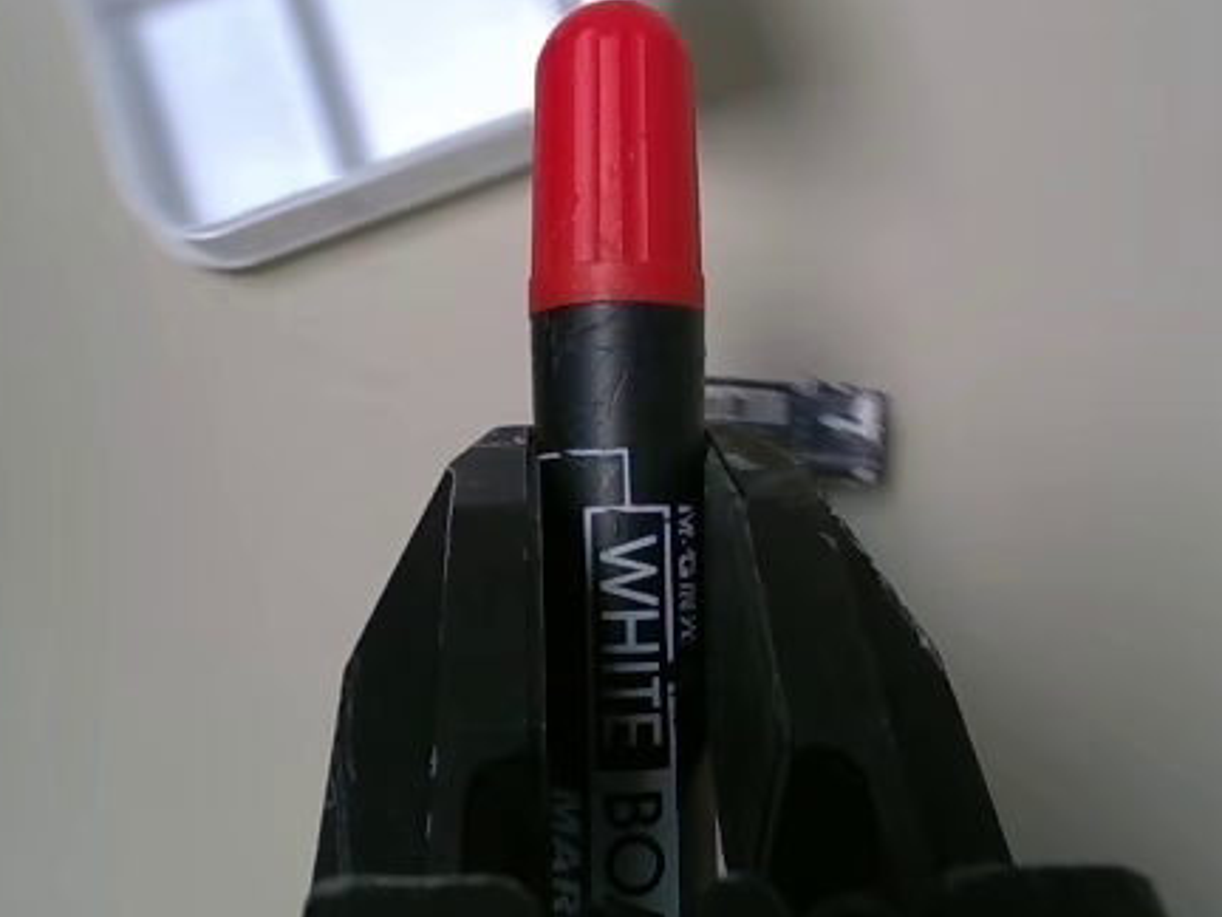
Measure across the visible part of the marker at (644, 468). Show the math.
Real size: about 1.6 cm
Edges: (541, 470), (702, 467)
Size in pixels = sqrt((702 - 541)^2 + (470 - 467)^2) = 161 px
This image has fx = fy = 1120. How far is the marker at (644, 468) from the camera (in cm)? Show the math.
Distance from the camera = focal length * real size / size in pixels = 1120 * 1.6 / 161 = 11.1 cm
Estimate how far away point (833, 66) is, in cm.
20.5
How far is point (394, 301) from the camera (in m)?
0.207
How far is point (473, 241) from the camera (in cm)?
20.7
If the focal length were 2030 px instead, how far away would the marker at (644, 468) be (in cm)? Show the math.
Distance from the camera = focal length * real size / size in pixels = 2030 * 1.6 / 161 = 20.2 cm
